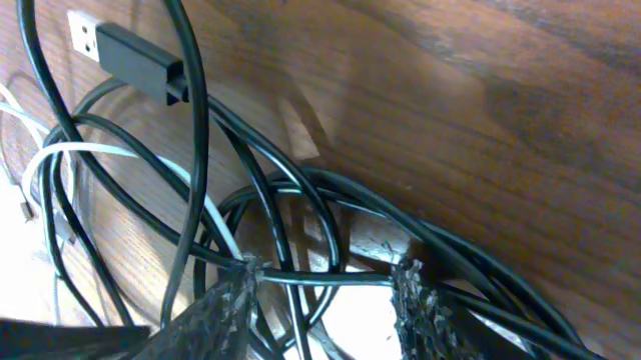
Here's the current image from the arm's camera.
1. Depth reading at the USB plug @ 125,50?
4.8 inches
2. How far off is the spot at pixel 520,44 from whoever took this picture?
2.9 inches
3. How far does the spot at pixel 33,193 lie from the point of view of this shot?
8.5 inches
4. How far from the USB plug @ 125,50 is the spot at pixel 121,302?
5.7 inches
5. Please identify which of the spot at pixel 334,332 and the spot at pixel 119,155 is nearest the camera.
the spot at pixel 334,332
6. From the camera, how far is the spot at pixel 501,30?
3.0 inches
7. Distance, the spot at pixel 520,44 to the spot at pixel 334,332?
4.2 inches
8. In this picture, how far from the camera is the spot at pixel 121,302?
7.5 inches
